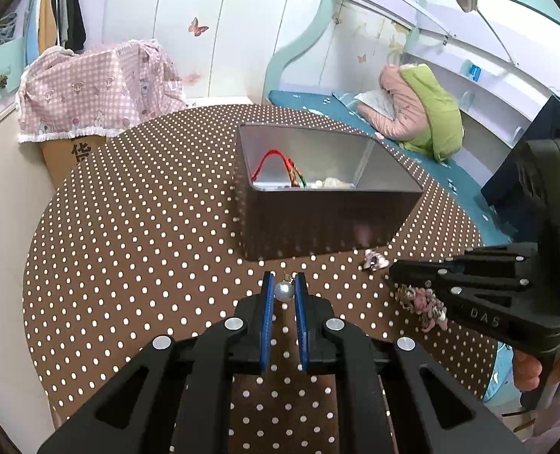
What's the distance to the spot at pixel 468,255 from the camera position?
14.3 centimetres

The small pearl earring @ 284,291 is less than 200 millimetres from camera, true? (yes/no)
Yes

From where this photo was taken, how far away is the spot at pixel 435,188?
32.0 centimetres

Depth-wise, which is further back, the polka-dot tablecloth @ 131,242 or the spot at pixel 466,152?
The spot at pixel 466,152

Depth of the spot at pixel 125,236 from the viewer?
16.5 centimetres

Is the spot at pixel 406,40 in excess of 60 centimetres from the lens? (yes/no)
Yes

